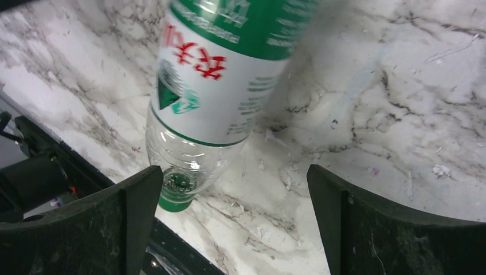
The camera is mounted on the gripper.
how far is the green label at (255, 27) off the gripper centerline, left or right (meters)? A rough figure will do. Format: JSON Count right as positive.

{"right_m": 0.01}

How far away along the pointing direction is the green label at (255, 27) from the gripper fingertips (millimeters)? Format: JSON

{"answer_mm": 10}

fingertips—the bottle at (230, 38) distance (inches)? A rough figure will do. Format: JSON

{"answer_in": 3}

